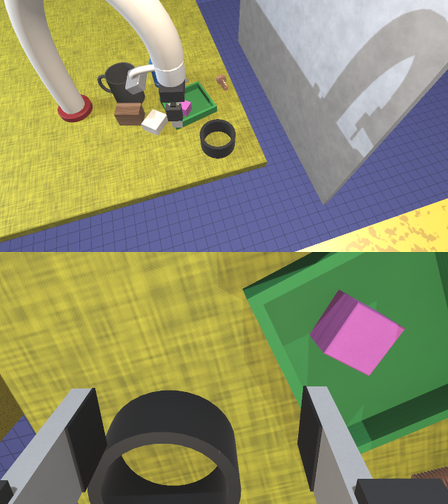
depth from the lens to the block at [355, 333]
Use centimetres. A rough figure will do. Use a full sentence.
The distance from the camera to the block at [355, 333] is 19 centimeters.
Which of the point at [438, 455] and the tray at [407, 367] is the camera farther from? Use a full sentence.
Between the point at [438, 455] and the tray at [407, 367], the one lying at greater depth is the point at [438, 455].
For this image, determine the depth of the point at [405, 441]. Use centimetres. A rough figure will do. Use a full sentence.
In this image, the depth of the point at [405, 441] is roughly 26 centimeters.
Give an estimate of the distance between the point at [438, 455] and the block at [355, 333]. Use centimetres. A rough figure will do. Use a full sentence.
The straight-line distance between the point at [438, 455] and the block at [355, 333] is 15 centimeters.
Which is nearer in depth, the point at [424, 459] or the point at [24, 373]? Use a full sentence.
Of the point at [424, 459] and the point at [24, 373], the lower depth value goes to the point at [24, 373].
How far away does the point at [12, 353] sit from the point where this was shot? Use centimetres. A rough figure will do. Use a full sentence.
In camera coordinates, the point at [12, 353] has a depth of 22 centimeters.
